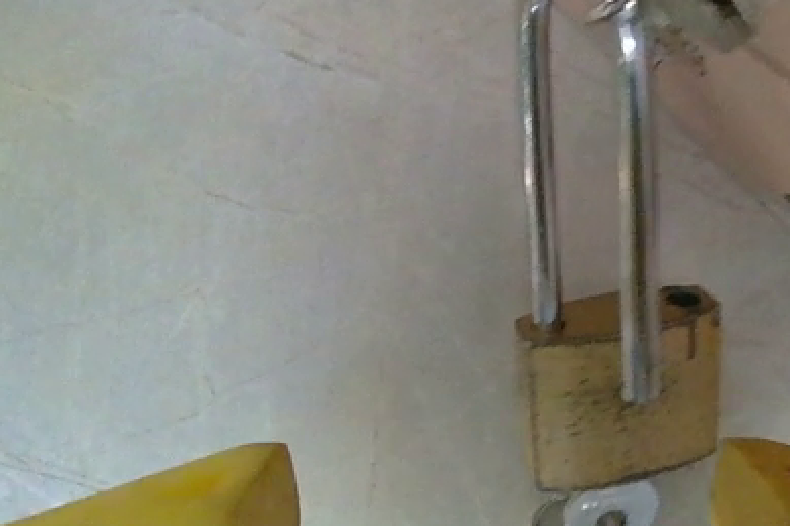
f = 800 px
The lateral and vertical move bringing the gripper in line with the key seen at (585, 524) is 14 millimetres to the right and 34 millimetres down.
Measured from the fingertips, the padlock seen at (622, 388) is 27 millimetres away.
